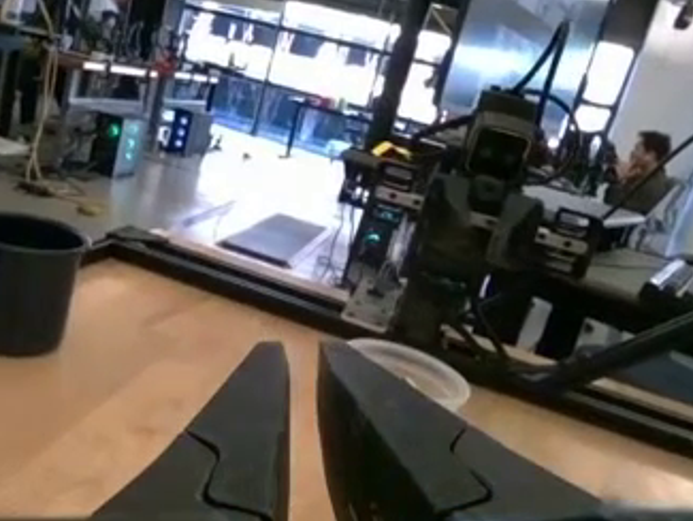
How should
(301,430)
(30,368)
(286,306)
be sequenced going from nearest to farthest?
1. (30,368)
2. (301,430)
3. (286,306)

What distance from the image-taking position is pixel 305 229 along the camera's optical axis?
5038 millimetres

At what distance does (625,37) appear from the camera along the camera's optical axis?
5234 mm

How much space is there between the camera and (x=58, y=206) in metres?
4.08

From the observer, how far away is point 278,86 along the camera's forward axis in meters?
5.32

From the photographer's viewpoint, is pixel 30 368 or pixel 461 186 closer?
pixel 30 368

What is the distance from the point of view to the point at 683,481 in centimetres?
67.9

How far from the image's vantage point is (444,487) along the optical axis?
65mm

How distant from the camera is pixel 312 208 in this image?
210.19 inches

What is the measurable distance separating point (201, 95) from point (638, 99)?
10.570 ft

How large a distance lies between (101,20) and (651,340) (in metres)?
5.04

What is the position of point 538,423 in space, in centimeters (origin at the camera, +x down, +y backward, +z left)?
(15.7, -70.7, -18.0)

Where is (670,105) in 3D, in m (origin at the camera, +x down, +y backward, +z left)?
(-1.099, -5.250, -2.247)

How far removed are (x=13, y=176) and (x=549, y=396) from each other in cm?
453.0

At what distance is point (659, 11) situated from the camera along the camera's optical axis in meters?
5.17

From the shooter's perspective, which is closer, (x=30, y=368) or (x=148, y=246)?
(x=30, y=368)

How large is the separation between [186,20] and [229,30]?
35.7 centimetres

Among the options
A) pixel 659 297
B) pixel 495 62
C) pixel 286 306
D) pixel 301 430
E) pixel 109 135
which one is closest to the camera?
pixel 301 430

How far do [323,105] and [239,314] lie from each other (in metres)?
4.64

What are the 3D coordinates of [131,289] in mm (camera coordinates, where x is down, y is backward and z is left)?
(31, -718, 232)

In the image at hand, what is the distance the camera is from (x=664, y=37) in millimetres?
5193

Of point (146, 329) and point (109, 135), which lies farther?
point (109, 135)

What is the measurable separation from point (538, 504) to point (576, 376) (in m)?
0.73
